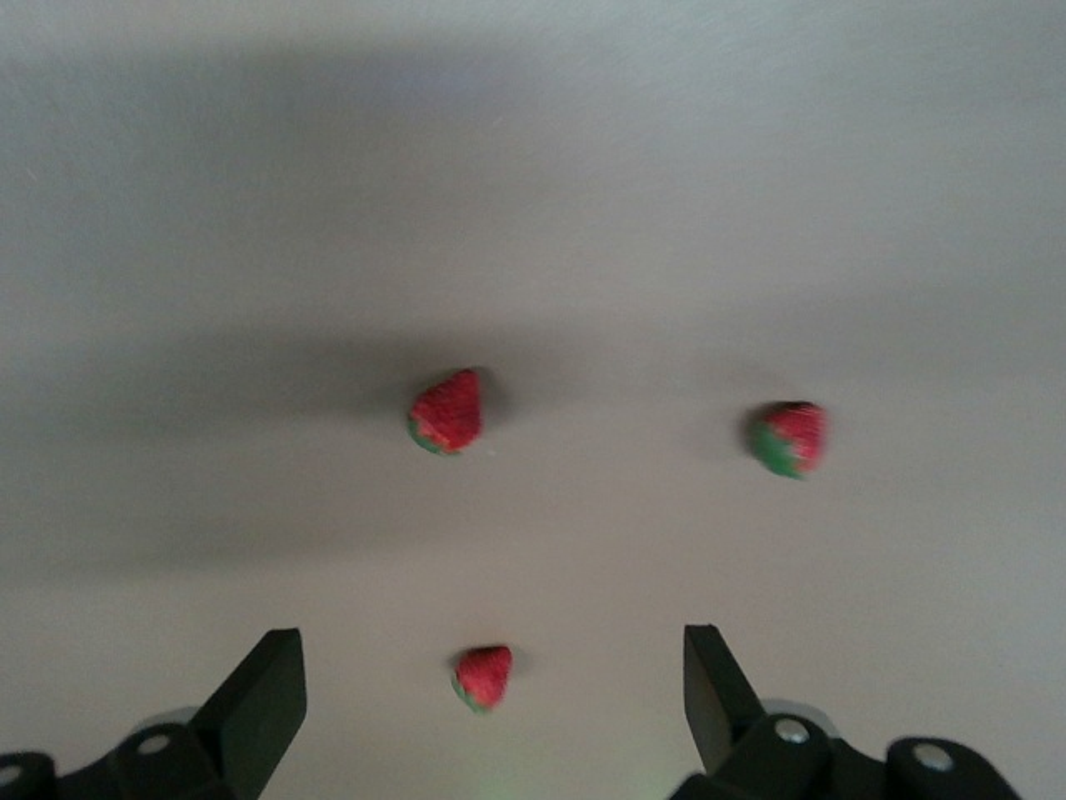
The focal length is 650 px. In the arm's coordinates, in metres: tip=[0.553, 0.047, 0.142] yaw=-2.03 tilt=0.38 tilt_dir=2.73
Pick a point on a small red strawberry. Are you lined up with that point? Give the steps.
Small red strawberry: at (445, 412)
Going straight down, the gripper lands at: (502, 376)
Gap right in the image ≈ -0.024 m
Gap up in the image ≈ -0.006 m
Image right, in the arm's axes = (cos(yaw), sin(yaw)) = (cos(-2.03), sin(-2.03)) = (-0.443, -0.896)
Image up, in the arm's axes = (-sin(yaw), cos(yaw)) = (0.896, -0.443)
Move = gap right * image right + gap up * image up = -0.024 * (-0.443, -0.896) + (-0.006) * (0.896, -0.443) = (0.005, 0.024) m
Target = tip + move = (0.553, 0.047) + (0.005, 0.024) = (0.558, 0.071) m
Length of the move = sqrt(0.005^2 + 0.024^2) = 0.025 m
Lined up (within 0.02 m)? 0.025 >= 0.02, so no
